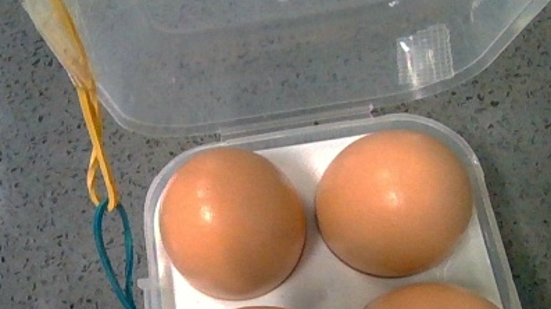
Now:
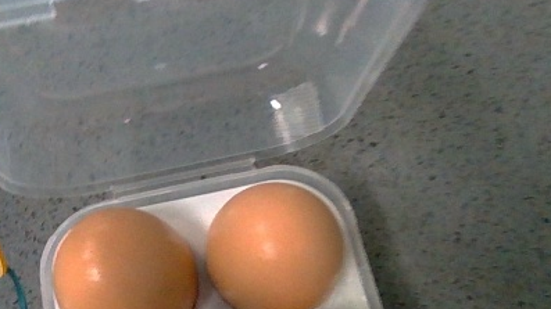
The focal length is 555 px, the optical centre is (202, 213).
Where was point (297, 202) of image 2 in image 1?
[425, 150]
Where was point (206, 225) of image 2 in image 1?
[318, 173]
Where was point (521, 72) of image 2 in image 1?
out of view
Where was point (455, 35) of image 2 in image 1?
out of view
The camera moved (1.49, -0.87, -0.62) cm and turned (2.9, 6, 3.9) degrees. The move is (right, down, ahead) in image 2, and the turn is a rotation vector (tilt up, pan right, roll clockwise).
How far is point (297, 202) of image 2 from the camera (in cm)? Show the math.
Same point in image 1: (425, 150)
Lens distortion: small
Without the rotation = (425, 150) rotated by (-2.9, -6, -3.9) degrees = (356, 168)
Disparity in x = 356 - 297 = 59 px
Pixels from centre = 356 - 202 = 154 px
Depth = (focal length * move right - pixels from centre * move ahead) / disparity = (555 * 1.49 - 154 * (-0.62)) / 59 = (826.95 - (-95.48)) / 59 = 922.43 / 59 = 15.6 cm
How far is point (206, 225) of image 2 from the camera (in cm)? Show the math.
Same point in image 1: (318, 173)
Lens distortion: small
Without the rotation = (318, 173) rotated by (-2.9, -6, -3.9) degrees = (256, 196)
Disparity in x = 256 - 206 = 50 px
Pixels from centre = 256 - 202 = 54 px
Depth = (focal length * move right - pixels from centre * move ahead) / disparity = (555 * 1.49 - 54 * (-0.62)) / 50 = (826.95 - (-33.48)) / 50 = 860.43 / 50 = 17.2 cm
